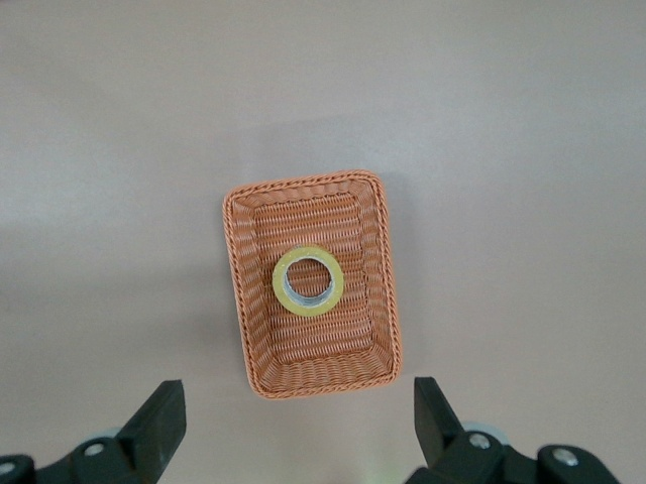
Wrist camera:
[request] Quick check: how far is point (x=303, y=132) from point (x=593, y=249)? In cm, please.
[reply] 52 centimetres
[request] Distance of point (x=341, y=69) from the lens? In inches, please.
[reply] 24 inches
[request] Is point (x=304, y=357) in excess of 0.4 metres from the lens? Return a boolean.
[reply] true
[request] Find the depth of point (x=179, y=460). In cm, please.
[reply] 70 centimetres
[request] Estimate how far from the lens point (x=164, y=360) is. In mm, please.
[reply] 676 millimetres
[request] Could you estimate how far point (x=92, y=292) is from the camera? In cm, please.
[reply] 66 centimetres
